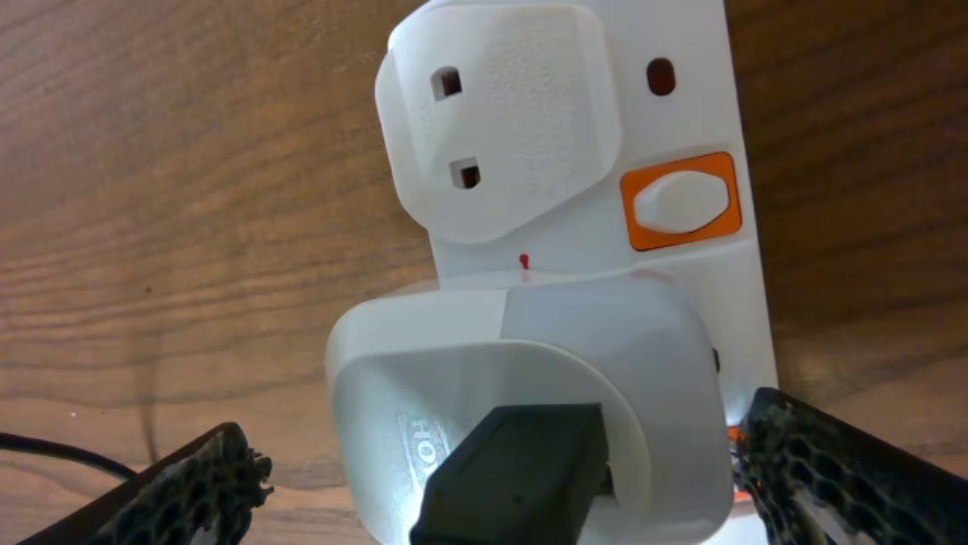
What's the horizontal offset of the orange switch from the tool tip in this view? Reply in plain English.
Best guess: 37mm right.
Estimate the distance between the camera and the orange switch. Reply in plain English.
It's about 93mm away.
